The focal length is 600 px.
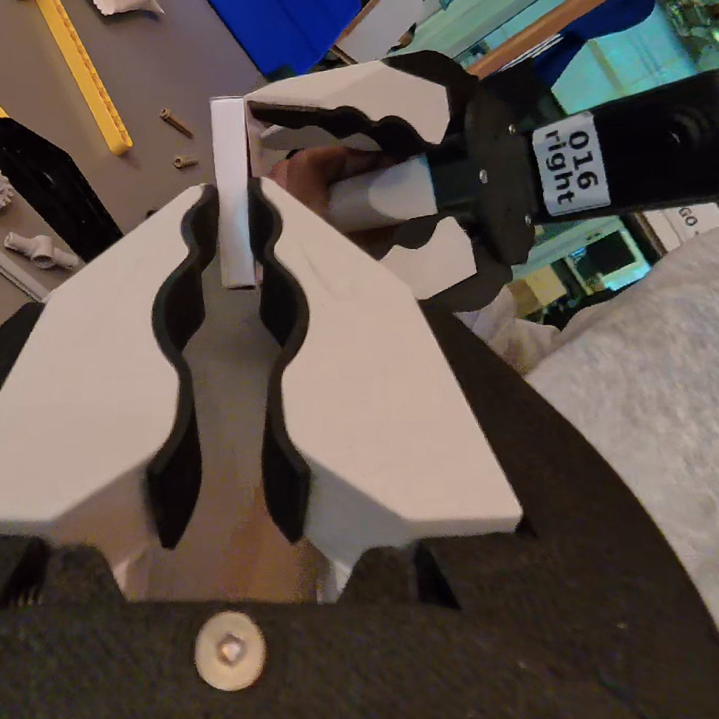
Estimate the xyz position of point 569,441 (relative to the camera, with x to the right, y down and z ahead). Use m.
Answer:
(0.024, 0.009, 0.083)

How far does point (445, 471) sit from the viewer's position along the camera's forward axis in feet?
0.252

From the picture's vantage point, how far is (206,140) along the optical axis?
32.5 cm

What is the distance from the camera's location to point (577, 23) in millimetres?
2478

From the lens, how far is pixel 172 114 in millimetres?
293

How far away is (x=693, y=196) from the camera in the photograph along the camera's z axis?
233 millimetres

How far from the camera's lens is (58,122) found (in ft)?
0.688

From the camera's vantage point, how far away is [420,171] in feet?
0.809

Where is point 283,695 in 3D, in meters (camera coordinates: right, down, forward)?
(-0.007, 0.026, 0.053)

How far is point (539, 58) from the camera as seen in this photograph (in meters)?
2.548

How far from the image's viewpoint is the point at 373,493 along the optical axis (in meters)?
0.072

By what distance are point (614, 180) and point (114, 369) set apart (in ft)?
0.750

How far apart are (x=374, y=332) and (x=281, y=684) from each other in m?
0.050

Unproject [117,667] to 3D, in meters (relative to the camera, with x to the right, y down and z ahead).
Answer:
(-0.021, 0.025, 0.052)

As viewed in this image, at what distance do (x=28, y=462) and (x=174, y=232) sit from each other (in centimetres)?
5.3
